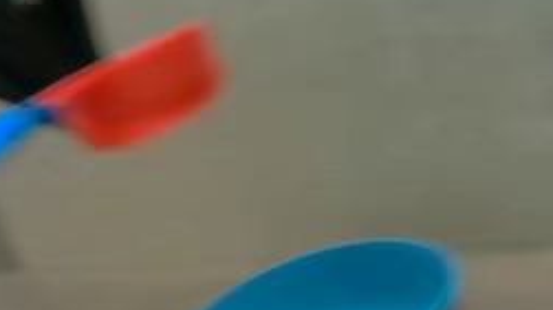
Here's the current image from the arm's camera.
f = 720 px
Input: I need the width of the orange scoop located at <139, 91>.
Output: It measures about 0.030 m.
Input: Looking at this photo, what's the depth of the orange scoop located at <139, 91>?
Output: About 0.252 m.
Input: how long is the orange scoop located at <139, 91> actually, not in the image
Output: around 0.059 m
